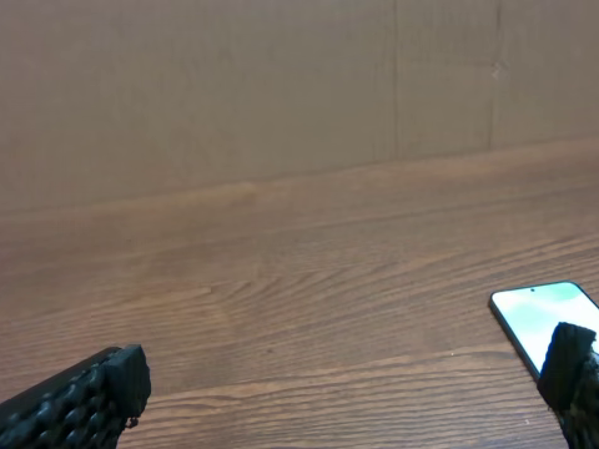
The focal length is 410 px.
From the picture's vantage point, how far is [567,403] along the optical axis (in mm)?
84

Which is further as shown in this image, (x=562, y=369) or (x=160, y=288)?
(x=160, y=288)

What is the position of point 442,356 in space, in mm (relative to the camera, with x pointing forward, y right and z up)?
(289, 105, -97)

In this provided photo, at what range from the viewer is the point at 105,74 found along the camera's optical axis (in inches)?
21.75

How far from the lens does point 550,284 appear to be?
32.2 cm

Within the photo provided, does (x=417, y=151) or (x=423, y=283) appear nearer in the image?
(x=423, y=283)

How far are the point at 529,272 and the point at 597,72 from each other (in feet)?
1.33

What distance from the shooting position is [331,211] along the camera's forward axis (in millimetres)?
504

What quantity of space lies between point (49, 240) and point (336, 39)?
1.490 ft

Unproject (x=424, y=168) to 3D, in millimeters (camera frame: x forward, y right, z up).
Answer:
(573, 181, 80)

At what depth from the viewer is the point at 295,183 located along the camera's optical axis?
1.936ft

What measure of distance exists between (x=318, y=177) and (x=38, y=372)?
39.7 cm

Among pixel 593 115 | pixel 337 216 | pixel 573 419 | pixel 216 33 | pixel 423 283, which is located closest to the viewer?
pixel 573 419

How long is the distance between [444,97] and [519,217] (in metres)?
0.23

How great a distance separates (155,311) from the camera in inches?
15.18

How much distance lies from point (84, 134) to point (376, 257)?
447mm

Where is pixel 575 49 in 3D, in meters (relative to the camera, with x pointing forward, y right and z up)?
(0.541, 0.392, 0.250)

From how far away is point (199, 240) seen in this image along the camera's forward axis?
1.599 ft

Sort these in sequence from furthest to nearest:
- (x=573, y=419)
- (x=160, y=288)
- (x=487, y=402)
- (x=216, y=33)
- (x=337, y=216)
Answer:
1. (x=216, y=33)
2. (x=337, y=216)
3. (x=160, y=288)
4. (x=487, y=402)
5. (x=573, y=419)

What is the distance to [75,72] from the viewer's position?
0.55 meters

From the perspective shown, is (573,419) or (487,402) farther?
(487,402)

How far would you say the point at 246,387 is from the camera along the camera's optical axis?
0.29 meters

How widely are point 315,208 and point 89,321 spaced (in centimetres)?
27.2
